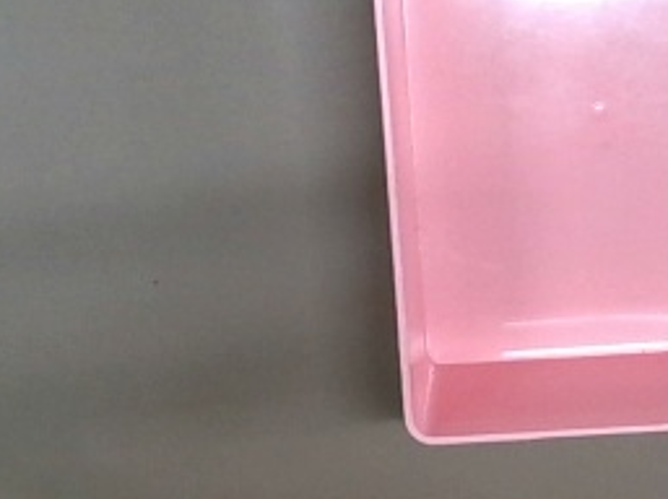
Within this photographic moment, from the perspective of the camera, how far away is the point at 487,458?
63.2cm

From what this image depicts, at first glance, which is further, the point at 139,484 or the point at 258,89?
the point at 139,484

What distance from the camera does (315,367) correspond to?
63.0 cm

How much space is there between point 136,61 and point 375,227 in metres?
0.172

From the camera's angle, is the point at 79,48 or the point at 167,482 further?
the point at 167,482

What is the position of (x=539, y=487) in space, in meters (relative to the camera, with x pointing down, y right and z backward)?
(0.151, 0.131, -0.633)

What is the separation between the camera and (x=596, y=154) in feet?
1.918

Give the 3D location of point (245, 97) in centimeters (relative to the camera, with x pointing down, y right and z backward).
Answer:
(-9.0, -5.1, -59.8)

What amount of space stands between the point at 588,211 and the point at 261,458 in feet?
0.847

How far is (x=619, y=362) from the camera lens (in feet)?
1.953

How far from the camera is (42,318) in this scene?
0.642m

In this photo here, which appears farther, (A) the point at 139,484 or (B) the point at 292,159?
(A) the point at 139,484

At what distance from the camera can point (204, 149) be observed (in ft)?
1.991

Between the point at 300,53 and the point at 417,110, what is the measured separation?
0.076 m

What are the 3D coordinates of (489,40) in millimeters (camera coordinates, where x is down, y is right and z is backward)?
(-121, 90, -577)

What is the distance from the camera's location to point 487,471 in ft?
2.081

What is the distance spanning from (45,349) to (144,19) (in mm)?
216

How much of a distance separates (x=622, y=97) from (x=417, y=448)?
0.250 meters

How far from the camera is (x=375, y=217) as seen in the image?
1.986 feet

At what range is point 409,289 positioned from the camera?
0.554 metres

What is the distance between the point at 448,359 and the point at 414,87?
0.553ft
